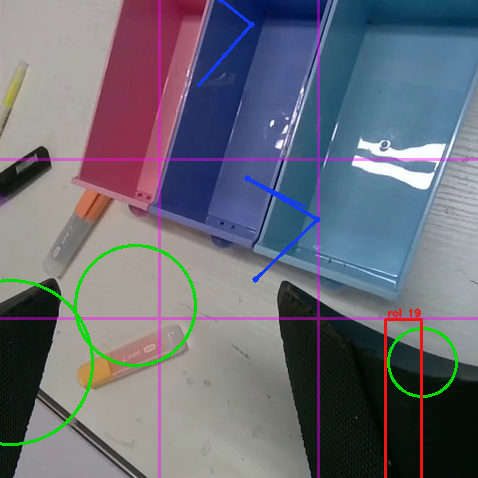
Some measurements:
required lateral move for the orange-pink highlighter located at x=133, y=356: Left
